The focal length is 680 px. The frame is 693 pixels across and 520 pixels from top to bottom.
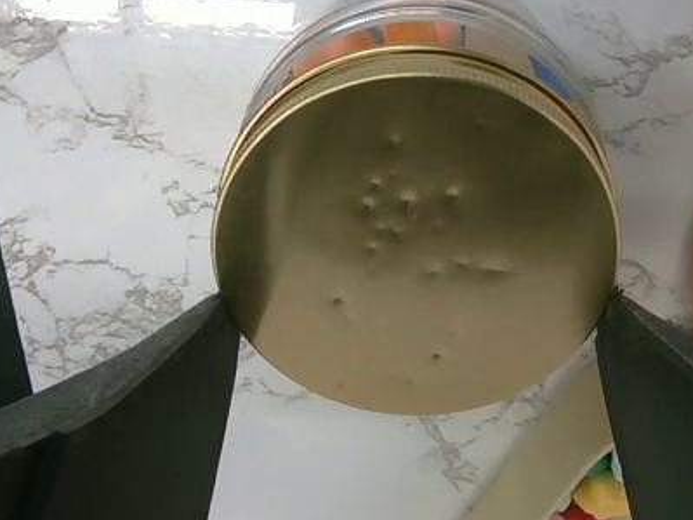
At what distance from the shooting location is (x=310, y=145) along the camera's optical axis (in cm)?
12.2

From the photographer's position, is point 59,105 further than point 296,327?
Yes

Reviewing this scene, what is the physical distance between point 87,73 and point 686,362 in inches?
7.04

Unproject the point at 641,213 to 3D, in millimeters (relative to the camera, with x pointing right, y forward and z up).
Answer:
(94, 207, 15)

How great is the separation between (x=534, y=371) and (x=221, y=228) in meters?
0.072

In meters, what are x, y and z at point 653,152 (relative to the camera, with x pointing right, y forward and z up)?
(0.094, 0.197, 0.033)

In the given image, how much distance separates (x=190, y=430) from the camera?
0.120 metres

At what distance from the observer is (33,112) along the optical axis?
21.1 cm

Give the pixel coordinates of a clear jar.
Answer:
(396,18)

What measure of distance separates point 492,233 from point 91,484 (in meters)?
0.078

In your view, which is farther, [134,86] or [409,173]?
[134,86]

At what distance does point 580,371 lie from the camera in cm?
23.9

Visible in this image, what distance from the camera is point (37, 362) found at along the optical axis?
0.259 m

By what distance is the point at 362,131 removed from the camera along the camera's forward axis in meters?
0.119

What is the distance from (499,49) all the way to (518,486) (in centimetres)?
16.8

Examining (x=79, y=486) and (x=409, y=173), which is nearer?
(x=79, y=486)

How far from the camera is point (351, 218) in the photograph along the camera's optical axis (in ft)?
0.423

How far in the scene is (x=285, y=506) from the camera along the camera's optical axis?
0.287 m
